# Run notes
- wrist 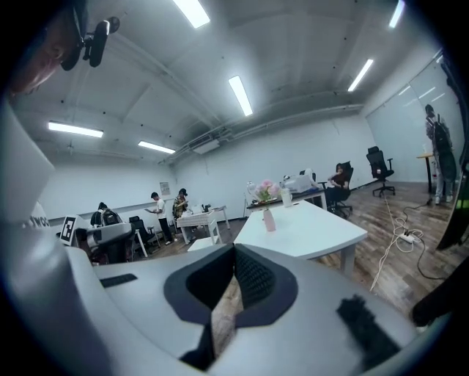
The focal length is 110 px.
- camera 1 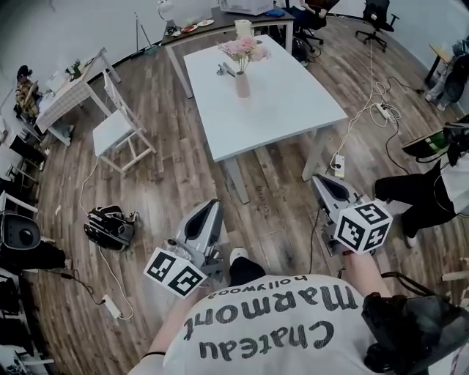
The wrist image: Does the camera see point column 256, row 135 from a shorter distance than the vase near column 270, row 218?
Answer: No.
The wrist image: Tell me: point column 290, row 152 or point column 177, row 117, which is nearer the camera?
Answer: Point column 177, row 117.
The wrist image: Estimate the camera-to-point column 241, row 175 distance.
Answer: ~13 ft.
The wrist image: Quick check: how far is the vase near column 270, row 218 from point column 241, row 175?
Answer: ~11 ft.
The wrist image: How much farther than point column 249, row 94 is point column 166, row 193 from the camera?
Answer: ~5 ft.
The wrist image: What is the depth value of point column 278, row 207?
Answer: ~4 ft.
